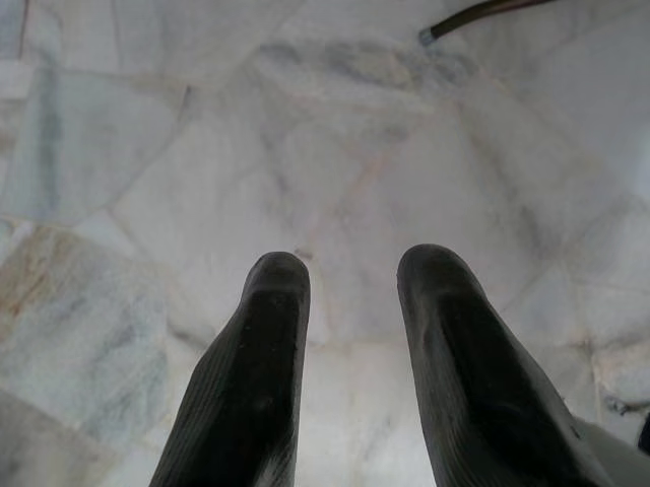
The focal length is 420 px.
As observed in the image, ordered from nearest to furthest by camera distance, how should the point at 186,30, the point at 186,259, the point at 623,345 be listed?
the point at 623,345 → the point at 186,259 → the point at 186,30

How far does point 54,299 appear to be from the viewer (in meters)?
0.790

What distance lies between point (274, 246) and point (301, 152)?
0.573 ft

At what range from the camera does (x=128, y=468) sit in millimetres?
722

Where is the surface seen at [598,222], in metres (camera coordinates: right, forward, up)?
(0.435, 0.646, 0.026)

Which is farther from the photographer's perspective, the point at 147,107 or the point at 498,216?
the point at 147,107

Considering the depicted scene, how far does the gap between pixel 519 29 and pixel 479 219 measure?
364 millimetres

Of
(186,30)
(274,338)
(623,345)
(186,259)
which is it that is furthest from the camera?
(186,30)

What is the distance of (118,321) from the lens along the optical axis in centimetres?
75.8

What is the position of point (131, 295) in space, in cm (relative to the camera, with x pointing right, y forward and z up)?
(-36.2, 76.1, -10.6)

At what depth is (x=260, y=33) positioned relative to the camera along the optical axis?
2.610 ft

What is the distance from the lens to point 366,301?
685mm

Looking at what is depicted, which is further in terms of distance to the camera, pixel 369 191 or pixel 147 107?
pixel 147 107

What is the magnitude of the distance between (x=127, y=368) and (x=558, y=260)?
2.507ft

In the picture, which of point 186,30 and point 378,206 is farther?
point 186,30

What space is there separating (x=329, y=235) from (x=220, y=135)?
0.950 ft

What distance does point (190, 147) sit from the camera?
0.789m

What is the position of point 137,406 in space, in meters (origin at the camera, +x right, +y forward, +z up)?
(-0.337, 0.731, -0.301)

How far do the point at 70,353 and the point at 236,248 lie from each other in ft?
1.242

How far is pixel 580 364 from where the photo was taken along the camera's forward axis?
2.045ft

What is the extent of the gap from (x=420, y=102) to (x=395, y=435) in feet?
1.841

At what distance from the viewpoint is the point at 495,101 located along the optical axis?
703 millimetres

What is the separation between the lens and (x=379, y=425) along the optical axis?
658mm
